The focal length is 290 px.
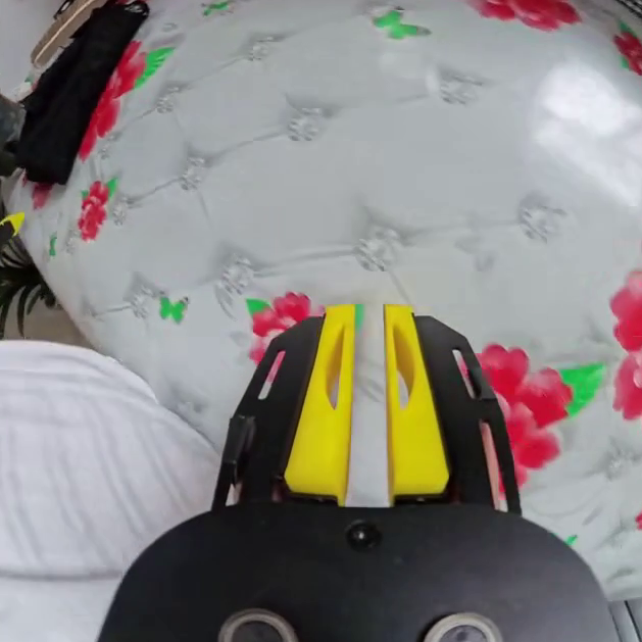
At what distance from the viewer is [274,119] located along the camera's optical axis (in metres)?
0.208

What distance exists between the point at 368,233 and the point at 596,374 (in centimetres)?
20.9

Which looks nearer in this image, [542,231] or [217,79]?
[542,231]

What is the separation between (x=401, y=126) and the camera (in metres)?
0.179

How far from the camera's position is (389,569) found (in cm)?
3.9

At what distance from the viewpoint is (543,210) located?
0.510 feet

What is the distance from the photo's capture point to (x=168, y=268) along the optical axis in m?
0.252

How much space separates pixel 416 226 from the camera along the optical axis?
0.187m

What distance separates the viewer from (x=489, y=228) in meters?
0.171

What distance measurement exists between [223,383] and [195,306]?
7.2 centimetres

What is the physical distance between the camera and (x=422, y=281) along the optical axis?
0.625ft

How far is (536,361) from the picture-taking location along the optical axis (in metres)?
0.170

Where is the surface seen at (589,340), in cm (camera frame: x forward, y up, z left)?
(15.4, -1.5, -19.7)

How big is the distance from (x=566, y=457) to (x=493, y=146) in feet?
0.832

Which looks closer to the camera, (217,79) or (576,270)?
(576,270)

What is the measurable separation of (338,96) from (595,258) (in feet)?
0.772

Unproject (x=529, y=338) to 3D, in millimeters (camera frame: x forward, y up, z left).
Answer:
(170, -13, -147)

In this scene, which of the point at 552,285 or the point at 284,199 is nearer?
the point at 552,285

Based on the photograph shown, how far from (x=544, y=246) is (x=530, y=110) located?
0.109 m

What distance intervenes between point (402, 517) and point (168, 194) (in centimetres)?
30.3

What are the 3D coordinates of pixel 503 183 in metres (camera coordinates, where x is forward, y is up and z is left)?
(0.163, 0.098, -0.126)
